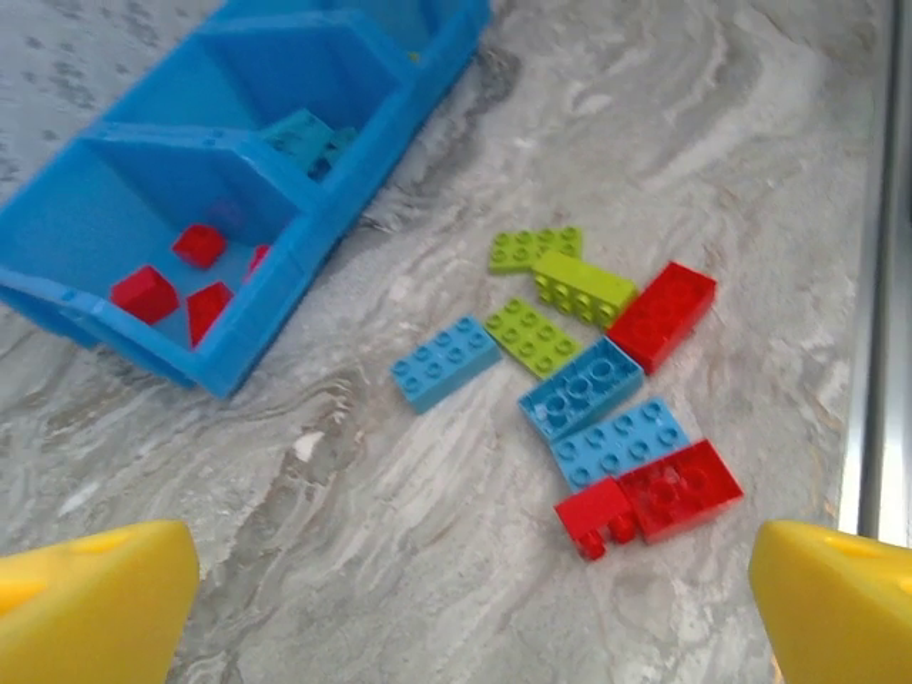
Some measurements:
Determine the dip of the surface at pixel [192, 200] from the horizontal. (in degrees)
about 89 degrees
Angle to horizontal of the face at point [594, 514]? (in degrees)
about 2 degrees
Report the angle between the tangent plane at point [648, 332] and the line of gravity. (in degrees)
about 88 degrees
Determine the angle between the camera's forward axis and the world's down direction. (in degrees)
about 39 degrees
